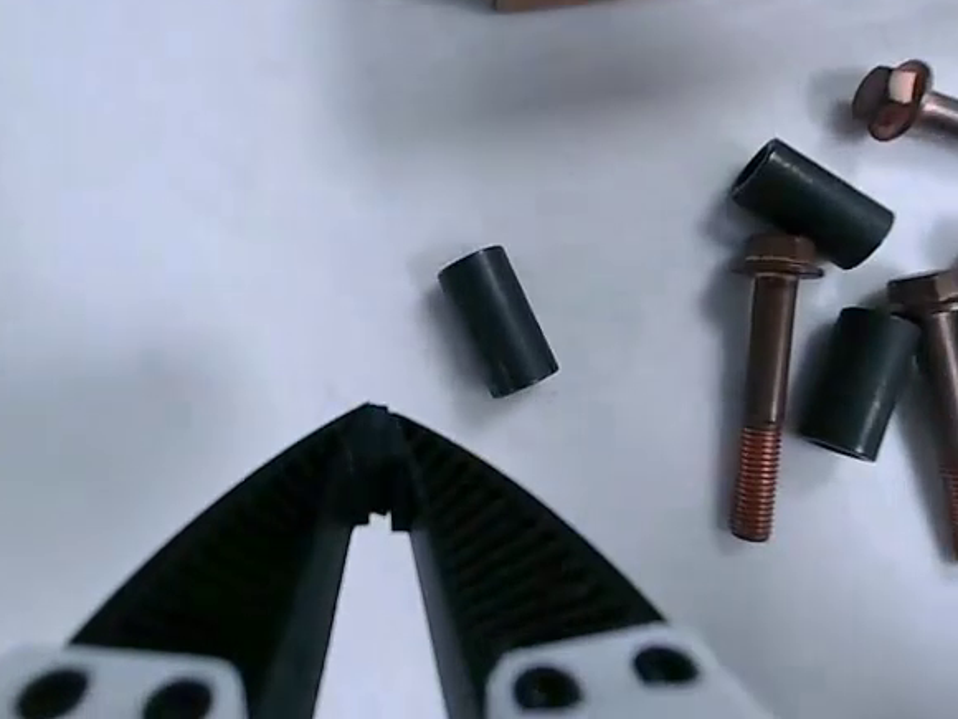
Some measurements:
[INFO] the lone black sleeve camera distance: 7 in
